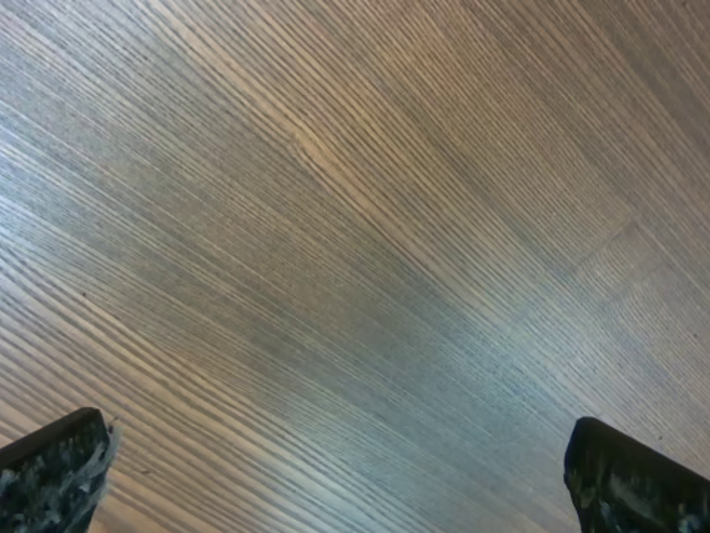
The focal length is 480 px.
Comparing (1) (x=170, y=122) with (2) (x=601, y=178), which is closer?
(1) (x=170, y=122)

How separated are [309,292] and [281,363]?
46 mm

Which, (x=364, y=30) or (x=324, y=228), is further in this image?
(x=324, y=228)

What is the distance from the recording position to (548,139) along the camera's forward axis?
24.1cm

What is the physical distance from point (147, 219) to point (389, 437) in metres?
0.190

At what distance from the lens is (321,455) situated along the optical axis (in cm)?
29.6

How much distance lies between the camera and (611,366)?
30.4cm

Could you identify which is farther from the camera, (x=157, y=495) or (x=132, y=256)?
(x=157, y=495)

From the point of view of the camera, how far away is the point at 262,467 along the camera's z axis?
292 millimetres

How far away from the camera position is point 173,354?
254 mm

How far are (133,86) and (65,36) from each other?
0.031 metres

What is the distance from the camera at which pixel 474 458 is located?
31.6cm

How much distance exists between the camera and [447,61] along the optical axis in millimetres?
219

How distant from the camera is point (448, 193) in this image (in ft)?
0.799

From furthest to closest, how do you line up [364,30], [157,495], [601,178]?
[157,495], [601,178], [364,30]

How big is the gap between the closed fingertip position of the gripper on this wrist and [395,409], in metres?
0.204

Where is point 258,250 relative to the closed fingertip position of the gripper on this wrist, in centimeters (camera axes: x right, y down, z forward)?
(-4.5, -4.2, 14.4)

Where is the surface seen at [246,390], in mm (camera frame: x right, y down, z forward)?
(-61, 70, 269)

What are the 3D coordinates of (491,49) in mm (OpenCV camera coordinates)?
(63, -99, 220)

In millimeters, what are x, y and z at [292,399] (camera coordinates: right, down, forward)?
(-36, 77, 276)

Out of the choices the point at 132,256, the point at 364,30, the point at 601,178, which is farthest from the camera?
the point at 601,178

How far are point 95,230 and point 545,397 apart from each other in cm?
27.5

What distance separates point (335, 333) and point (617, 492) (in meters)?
0.192

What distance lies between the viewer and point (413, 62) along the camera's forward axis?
0.217 meters

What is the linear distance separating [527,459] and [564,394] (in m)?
0.055

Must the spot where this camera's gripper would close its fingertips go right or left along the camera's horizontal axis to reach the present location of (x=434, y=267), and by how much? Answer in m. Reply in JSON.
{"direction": "right", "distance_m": 0.045}

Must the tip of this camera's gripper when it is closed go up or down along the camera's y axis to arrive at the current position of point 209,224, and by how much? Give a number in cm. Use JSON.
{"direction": "up", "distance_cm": 5.4}
